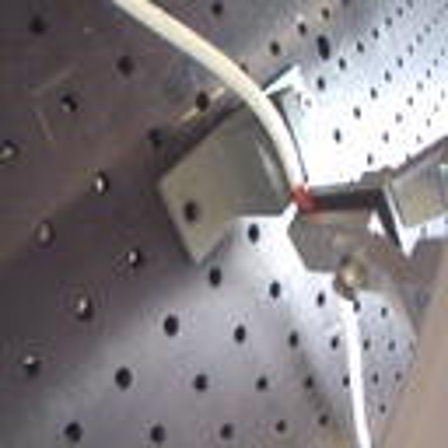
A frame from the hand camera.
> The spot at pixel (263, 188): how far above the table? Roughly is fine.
It's 2cm up.
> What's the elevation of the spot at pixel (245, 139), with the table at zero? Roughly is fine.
It's 2cm up.
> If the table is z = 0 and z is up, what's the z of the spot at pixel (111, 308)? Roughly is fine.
It's 0cm up.
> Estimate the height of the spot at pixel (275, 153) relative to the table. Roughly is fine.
Its height is 3cm.
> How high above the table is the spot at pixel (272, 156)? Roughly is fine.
Its height is 3cm.
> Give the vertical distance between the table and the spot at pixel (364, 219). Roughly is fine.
Its height is 6cm.
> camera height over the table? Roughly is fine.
It's 13cm up.
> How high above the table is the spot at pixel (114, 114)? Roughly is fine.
Its height is 0cm.
